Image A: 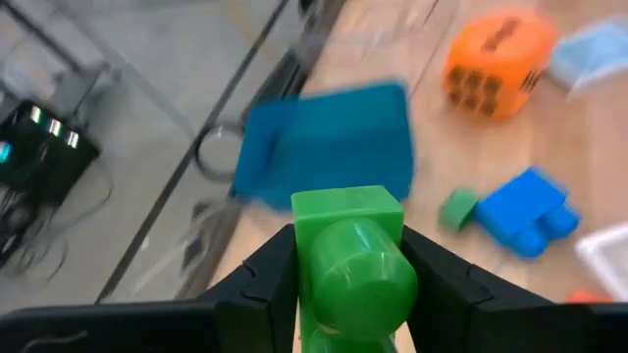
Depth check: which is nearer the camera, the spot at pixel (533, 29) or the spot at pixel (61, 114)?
the spot at pixel (533, 29)
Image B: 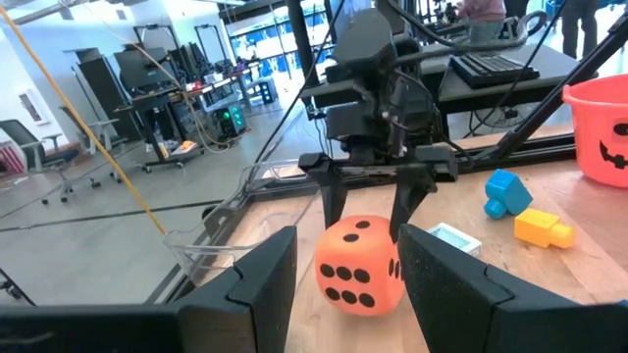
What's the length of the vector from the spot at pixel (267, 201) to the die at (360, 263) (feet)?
approximately 1.4 ft
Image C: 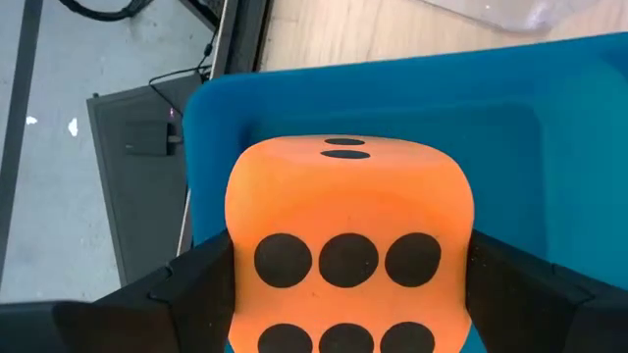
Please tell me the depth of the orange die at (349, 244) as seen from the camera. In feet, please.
approximately 0.3 ft
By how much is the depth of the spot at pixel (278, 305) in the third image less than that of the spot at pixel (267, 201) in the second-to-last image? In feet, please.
2.0 ft
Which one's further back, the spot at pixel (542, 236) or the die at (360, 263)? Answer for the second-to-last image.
the spot at pixel (542, 236)
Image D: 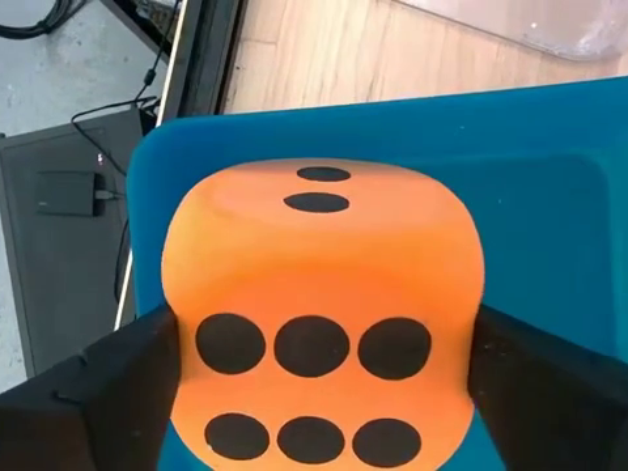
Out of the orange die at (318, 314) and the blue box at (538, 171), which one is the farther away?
the blue box
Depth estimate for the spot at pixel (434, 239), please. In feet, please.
approximately 0.3 ft
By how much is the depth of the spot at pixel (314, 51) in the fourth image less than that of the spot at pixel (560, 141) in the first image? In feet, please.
0.4 ft
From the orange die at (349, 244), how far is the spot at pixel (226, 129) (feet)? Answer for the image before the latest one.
approximately 0.3 ft
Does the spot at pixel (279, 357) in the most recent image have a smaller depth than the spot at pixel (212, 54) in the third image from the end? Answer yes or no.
yes
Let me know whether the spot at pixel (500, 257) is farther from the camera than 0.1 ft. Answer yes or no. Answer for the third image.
yes
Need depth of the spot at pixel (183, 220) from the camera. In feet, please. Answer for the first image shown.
approximately 5.1 ft
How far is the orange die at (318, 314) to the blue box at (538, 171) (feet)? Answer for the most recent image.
approximately 0.5 ft
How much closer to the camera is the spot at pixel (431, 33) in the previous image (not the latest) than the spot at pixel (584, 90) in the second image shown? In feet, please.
1.0 ft
